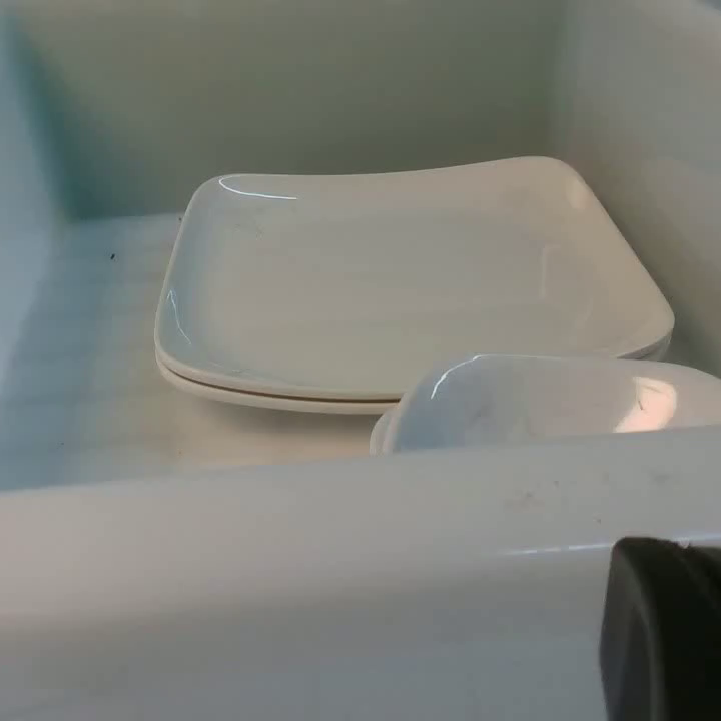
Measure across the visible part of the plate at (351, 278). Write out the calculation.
Real size: about 23.4 cm
Opposite edges: (161, 297), (642, 267)
Size in pixels = sqrt((642 - 161)^2 + (297 - 267)^2) = 482 px
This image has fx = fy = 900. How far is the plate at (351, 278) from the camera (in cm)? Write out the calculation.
Depth = focal length * real size / size in pixels = 900 * 23.4 / 482 = 43.7 cm
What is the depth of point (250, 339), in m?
0.430
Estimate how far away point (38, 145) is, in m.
0.551
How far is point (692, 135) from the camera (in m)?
0.432
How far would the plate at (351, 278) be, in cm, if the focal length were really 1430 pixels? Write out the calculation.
Depth = focal length * real size / size in pixels = 1430 * 23.4 / 482 = 69.4 cm
